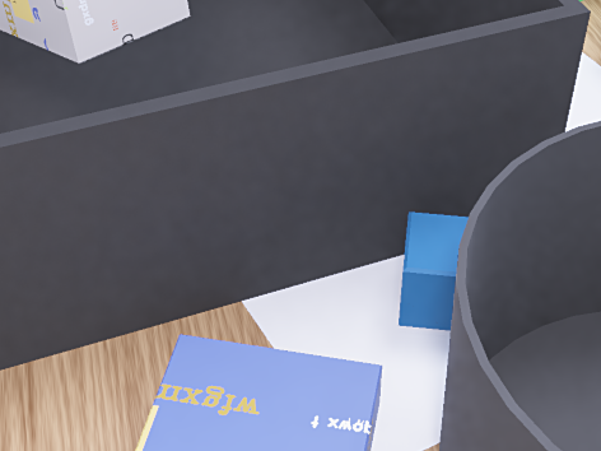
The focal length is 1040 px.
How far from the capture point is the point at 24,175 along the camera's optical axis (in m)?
0.401

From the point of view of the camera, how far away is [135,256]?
0.450 meters

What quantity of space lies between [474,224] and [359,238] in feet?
0.447

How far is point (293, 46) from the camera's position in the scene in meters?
0.644

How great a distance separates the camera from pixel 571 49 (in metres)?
0.464

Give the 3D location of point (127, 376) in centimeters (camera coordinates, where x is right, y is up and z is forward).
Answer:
(-7.7, -6.7, 46.2)

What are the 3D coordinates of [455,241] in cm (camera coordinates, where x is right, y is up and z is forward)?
(6.9, -0.7, 46.6)

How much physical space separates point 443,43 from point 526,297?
0.378ft

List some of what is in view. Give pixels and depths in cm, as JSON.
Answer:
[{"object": "box", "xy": [260, 437], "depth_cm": 40.4}]

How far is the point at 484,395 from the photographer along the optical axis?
321 mm

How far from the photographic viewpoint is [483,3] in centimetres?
52.7

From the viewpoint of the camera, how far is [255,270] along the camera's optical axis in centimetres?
48.3

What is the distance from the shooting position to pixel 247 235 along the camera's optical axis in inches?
18.34
